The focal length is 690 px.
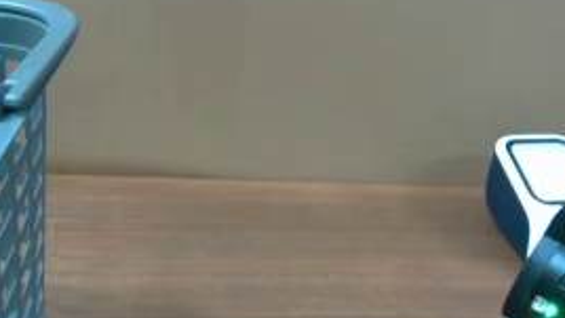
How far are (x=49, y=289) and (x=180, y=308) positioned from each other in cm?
12.0

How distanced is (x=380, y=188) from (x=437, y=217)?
0.242ft

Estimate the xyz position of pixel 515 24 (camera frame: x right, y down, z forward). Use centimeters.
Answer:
(23.2, -13.8, 71.8)

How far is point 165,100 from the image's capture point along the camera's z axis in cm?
74.0

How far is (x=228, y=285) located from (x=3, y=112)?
0.369 m

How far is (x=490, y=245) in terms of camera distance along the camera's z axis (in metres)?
0.708

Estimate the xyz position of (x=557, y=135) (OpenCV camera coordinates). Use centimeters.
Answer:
(27.4, -2.5, 72.8)

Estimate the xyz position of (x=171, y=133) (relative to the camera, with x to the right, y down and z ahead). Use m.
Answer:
(-0.126, -0.029, 0.761)

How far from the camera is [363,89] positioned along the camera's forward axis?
745mm

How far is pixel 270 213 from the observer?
28.72 inches

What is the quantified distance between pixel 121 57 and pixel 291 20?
0.608 ft

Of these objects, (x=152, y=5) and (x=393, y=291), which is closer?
(x=393, y=291)

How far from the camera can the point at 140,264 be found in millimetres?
643

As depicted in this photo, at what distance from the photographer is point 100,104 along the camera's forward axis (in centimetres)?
74.0

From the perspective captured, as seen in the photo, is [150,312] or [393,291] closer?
[150,312]

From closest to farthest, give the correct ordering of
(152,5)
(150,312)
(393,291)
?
1. (150,312)
2. (393,291)
3. (152,5)

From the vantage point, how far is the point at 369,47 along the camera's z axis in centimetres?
72.3

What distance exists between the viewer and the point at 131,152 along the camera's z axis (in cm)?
77.1

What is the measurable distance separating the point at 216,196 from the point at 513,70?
340 mm

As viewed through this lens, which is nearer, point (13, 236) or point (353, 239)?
point (13, 236)

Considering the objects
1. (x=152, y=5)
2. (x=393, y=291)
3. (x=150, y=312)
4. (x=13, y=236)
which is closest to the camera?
(x=13, y=236)

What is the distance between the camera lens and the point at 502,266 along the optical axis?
67.9 cm

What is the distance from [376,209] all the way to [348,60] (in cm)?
16.2
